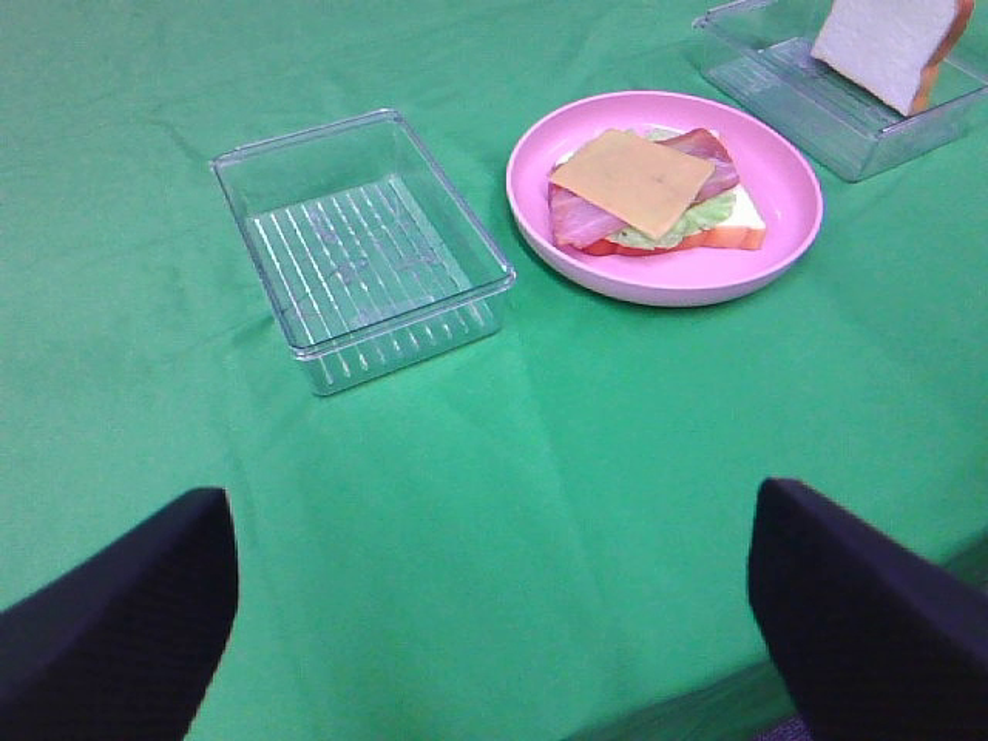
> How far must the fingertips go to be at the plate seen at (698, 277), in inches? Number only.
16.0
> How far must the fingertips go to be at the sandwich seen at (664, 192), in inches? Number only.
16.9
